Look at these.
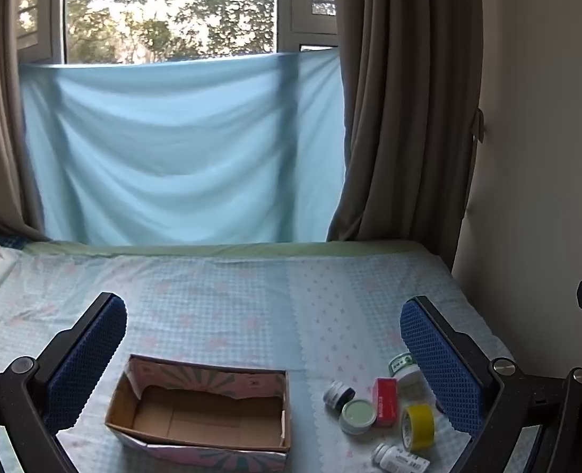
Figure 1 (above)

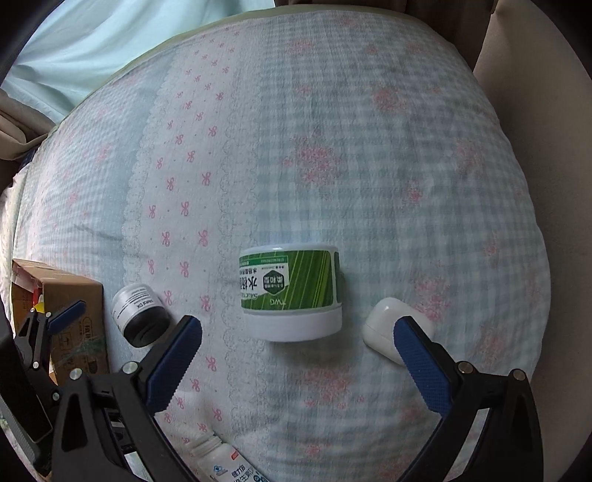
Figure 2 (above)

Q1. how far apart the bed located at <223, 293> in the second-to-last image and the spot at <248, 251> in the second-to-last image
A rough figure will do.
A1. 8 inches

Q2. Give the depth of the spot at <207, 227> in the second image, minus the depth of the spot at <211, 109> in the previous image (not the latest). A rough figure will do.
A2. -34 inches

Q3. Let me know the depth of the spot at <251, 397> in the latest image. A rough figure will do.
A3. 7 inches

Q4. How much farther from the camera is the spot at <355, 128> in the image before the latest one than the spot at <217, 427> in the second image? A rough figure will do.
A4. 31 inches

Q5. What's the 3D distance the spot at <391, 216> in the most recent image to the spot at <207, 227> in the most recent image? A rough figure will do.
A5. 7 inches

